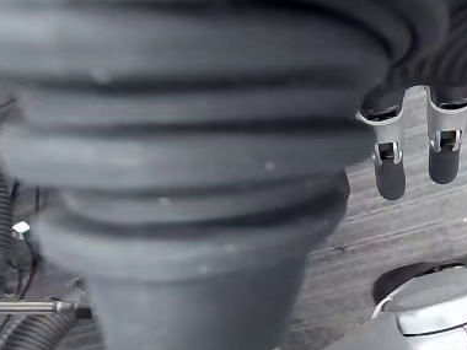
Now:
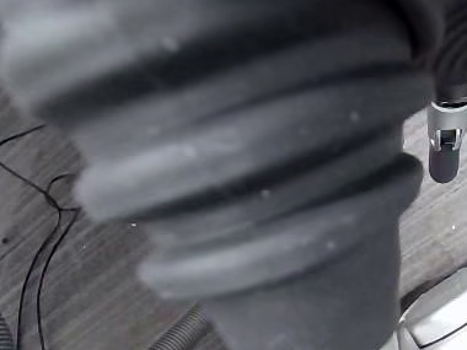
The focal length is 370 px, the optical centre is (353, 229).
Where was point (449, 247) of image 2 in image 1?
[454, 237]
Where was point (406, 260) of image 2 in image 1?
[406, 236]
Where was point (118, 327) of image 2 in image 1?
hidden
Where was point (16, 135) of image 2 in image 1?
out of view
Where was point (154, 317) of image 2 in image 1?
hidden
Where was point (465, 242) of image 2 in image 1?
out of view
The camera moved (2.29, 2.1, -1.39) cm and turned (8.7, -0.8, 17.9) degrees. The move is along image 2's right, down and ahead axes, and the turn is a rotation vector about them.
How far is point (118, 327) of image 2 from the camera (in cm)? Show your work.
Same point in image 1: hidden, so can't triangulate
Estimated depth: about 75.2 cm
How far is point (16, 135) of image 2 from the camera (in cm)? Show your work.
Same point in image 1: out of view, so can't triangulate
Estimated depth: about 84.5 cm
